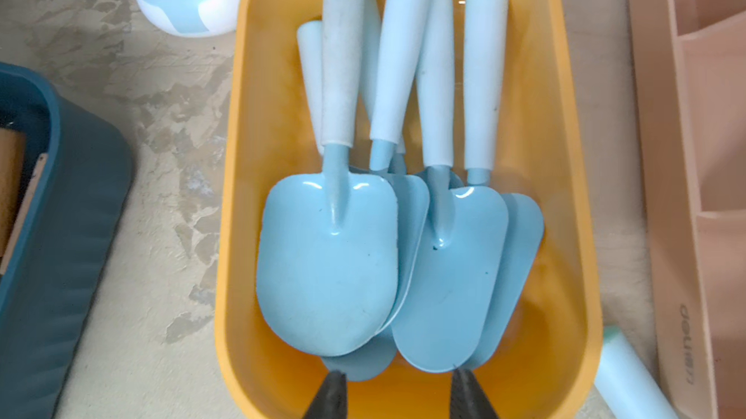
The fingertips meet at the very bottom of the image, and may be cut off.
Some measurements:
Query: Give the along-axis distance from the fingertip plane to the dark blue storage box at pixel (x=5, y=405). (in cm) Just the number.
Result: 7.2
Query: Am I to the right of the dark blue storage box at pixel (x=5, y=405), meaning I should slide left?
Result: yes
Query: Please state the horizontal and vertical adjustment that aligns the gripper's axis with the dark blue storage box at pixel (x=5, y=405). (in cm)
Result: 21.9 to the left, 10.7 down
